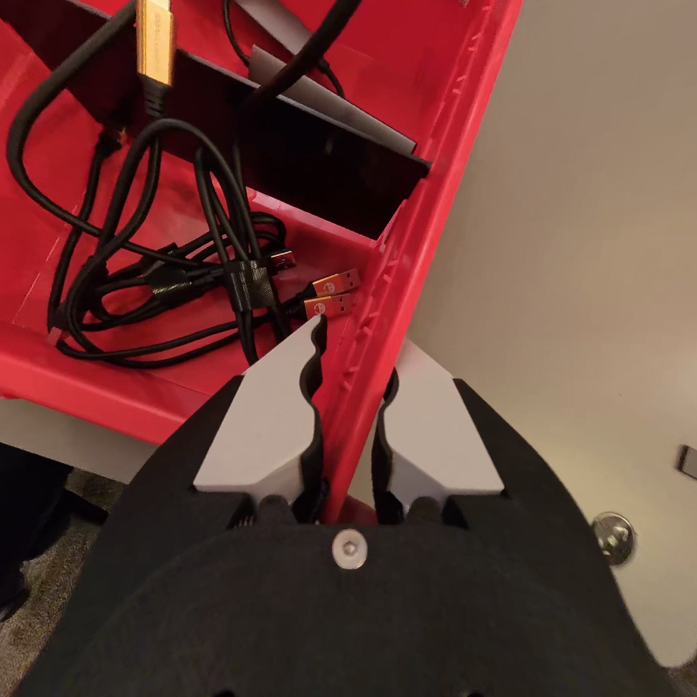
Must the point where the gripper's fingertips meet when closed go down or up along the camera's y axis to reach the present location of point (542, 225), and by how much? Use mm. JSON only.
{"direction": "up", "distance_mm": 76}

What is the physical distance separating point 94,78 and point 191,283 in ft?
0.317

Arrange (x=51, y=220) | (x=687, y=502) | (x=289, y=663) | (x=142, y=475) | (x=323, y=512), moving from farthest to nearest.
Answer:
(x=687, y=502) > (x=51, y=220) > (x=323, y=512) > (x=142, y=475) > (x=289, y=663)

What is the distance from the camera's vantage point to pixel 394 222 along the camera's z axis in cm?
16.0

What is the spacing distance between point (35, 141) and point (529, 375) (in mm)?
311

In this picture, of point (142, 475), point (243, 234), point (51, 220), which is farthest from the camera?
point (51, 220)

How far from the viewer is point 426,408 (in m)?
0.083

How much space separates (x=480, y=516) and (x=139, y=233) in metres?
0.223

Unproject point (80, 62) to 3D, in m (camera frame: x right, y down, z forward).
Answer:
(-0.098, -0.104, 0.107)

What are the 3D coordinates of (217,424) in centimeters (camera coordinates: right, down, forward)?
(-3.4, 2.0, 7.7)

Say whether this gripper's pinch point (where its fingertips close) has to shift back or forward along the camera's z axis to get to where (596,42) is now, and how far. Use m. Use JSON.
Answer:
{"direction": "forward", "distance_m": 0.086}

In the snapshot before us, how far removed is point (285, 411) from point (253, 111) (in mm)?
123

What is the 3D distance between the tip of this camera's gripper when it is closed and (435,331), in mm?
76

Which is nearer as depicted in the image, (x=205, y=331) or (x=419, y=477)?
(x=419, y=477)

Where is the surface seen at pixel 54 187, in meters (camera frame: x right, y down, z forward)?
(-0.160, -0.088, 0.160)

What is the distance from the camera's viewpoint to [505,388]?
0.200m

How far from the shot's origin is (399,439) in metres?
0.073

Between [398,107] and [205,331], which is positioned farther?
[398,107]

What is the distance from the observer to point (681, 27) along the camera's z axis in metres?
0.248

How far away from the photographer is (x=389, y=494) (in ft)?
0.579

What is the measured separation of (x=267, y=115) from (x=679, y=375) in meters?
0.312

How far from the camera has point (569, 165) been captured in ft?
0.734

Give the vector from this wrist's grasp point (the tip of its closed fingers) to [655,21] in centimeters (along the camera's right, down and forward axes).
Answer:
(25.8, -26.0, 9.4)

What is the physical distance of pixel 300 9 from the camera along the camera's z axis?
0.191m

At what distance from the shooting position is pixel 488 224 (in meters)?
0.212

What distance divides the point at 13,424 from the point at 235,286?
16.3cm

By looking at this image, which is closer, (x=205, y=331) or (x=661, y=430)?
(x=205, y=331)
